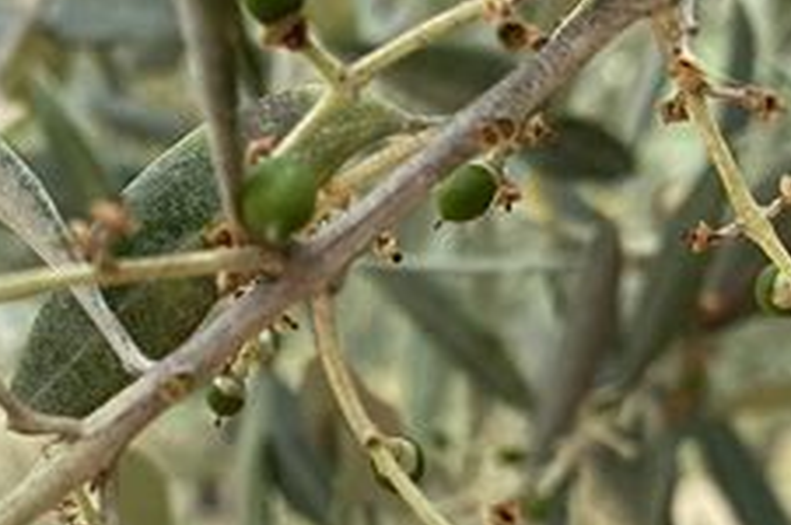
Query: Find the true width of the olive tree leaf @ <166, 229>. Answer in a sentence.
Result: The width across the olive tree leaf @ <166, 229> works out to 10 mm.
Query: what depth is the olive tree leaf @ <166, 229> at
Answer in a sentence.
Result: From the viewpoint of this photo, the olive tree leaf @ <166, 229> is 239 mm away.
